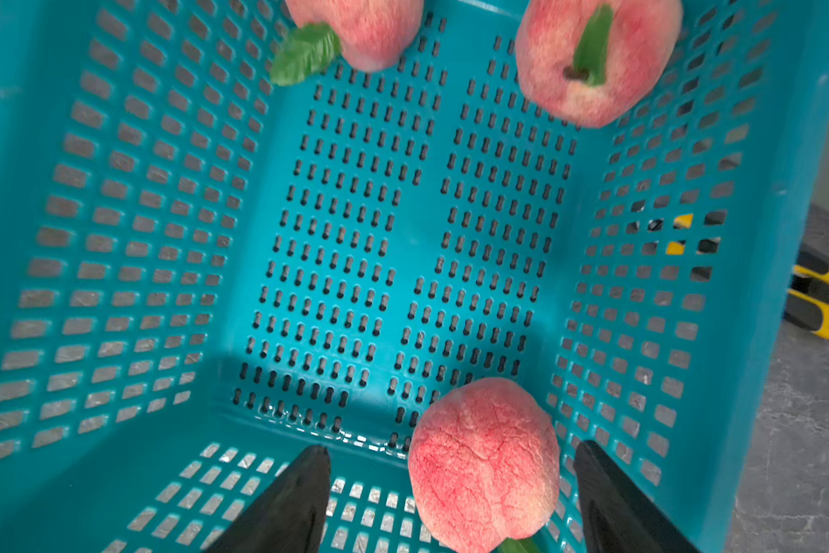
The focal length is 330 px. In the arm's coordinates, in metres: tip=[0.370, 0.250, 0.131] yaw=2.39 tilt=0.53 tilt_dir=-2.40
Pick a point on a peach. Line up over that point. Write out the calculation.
Peach: at (483, 469)
Where the gripper would land: (446, 404)
Error right in the image: about 0.016 m
Error up in the image: about -0.021 m
Image right, in the arm's axes = (cos(yaw), sin(yaw)) = (cos(2.39), sin(2.39)) = (-0.731, 0.683)
Image up, in the arm's axes = (-sin(yaw), cos(yaw)) = (-0.683, -0.731)
Move = error right * image right + error up * image up = 0.016 * (-0.731, 0.683) + (-0.021) * (-0.683, -0.731) = (0.003, 0.026) m
Target = tip + move = (0.370, 0.250) + (0.003, 0.026) = (0.373, 0.276) m
Length of the move = sqrt(0.003^2 + 0.026^2) = 0.026 m
Already lined up (within 0.02 m)? 0.026 >= 0.02, so no
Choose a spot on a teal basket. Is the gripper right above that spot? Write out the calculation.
Teal basket: at (140, 256)
Where the gripper would land: (446, 404)
Error right in the image: about -0.139 m
Error up in the image: about 0.064 m
Image right, in the arm's axes = (cos(yaw), sin(yaw)) = (cos(2.39), sin(2.39)) = (-0.731, 0.683)
Image up, in the arm's axes = (-sin(yaw), cos(yaw)) = (-0.683, -0.731)
Move = error right * image right + error up * image up = -0.139 * (-0.731, 0.683) + 0.064 * (-0.683, -0.731) = (0.058, -0.142) m
Target = tip + move = (0.370, 0.250) + (0.058, -0.142) = (0.428, 0.108) m
Length of the move = sqrt(0.058^2 + (-0.142)^2) = 0.153 m
Lined up (within 0.02 m)? 0.153 >= 0.02, so no
